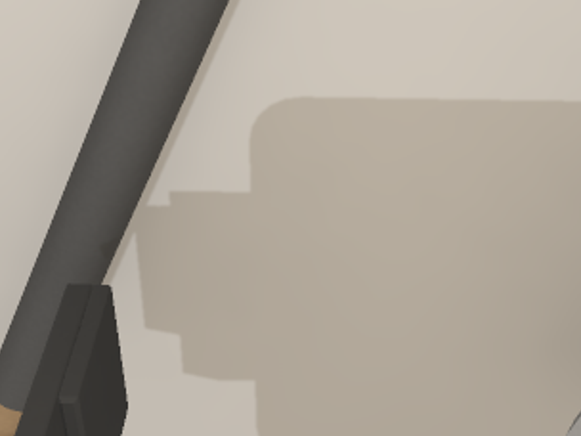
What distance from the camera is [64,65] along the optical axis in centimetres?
12.8

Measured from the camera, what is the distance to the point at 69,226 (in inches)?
5.20

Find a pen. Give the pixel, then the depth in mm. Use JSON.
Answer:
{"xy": [174, 20], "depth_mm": 114}

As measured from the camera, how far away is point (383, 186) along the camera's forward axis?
5.40 inches

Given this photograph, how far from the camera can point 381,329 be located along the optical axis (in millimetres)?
152

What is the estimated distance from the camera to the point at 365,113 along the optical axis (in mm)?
131

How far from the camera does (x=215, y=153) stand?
13.5 centimetres
